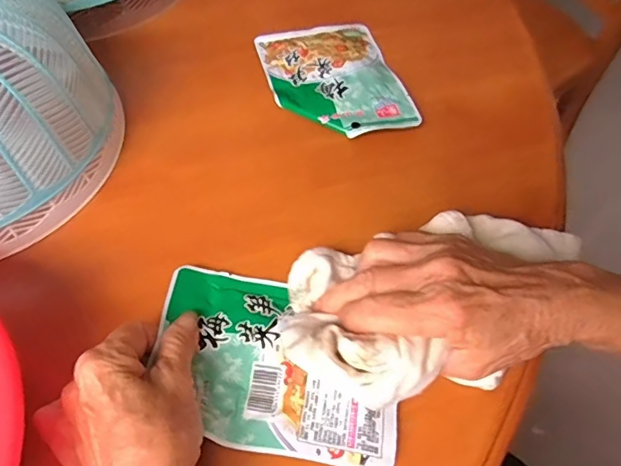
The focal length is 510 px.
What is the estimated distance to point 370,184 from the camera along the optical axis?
1.301ft

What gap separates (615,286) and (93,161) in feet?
1.162

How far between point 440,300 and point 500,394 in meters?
0.089

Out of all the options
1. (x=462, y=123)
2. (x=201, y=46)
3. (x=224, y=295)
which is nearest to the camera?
(x=224, y=295)

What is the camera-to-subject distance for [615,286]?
29.0 centimetres

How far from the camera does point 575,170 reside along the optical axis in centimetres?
149.0

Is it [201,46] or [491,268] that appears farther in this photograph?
[201,46]

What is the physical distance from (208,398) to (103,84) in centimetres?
26.3

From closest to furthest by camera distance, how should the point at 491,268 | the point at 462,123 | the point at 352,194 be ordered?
the point at 491,268 < the point at 352,194 < the point at 462,123

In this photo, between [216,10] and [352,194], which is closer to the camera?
[352,194]

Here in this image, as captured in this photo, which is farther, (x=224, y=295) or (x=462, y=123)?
(x=462, y=123)

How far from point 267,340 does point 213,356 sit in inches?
1.37

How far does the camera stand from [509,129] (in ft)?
1.414

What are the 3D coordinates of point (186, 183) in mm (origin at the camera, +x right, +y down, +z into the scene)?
(-98, -39, 402)

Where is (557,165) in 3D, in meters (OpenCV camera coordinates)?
(0.198, -0.054, 0.420)

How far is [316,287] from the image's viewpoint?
0.338m

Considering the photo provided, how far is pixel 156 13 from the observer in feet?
1.649

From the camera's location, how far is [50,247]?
0.363 metres

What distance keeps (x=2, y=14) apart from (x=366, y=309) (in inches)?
11.73

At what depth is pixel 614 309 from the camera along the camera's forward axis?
11.17 inches

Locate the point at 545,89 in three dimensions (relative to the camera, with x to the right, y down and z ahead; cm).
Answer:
(20.1, -12.3, 45.0)

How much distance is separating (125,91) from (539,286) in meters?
0.365

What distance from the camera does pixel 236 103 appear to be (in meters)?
0.445
